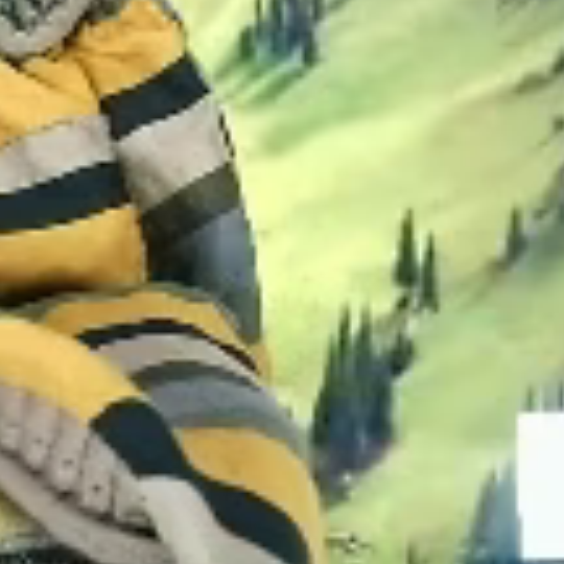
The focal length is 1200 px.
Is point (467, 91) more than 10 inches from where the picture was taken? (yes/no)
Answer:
yes
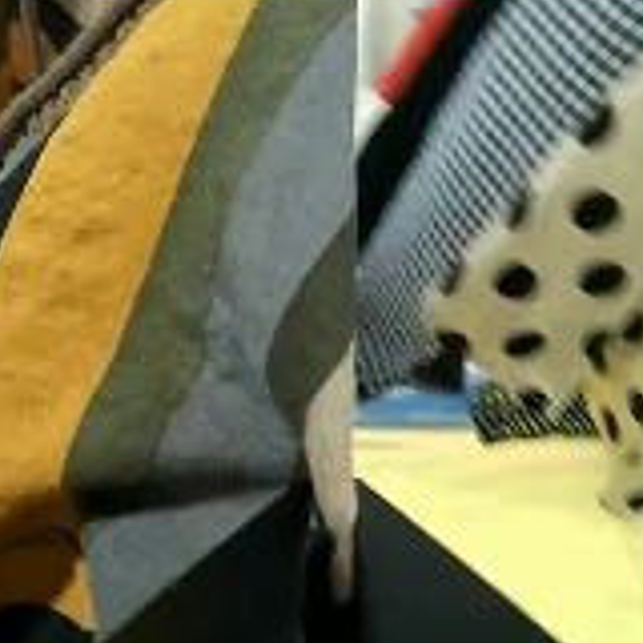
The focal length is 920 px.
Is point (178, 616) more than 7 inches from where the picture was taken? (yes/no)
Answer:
no
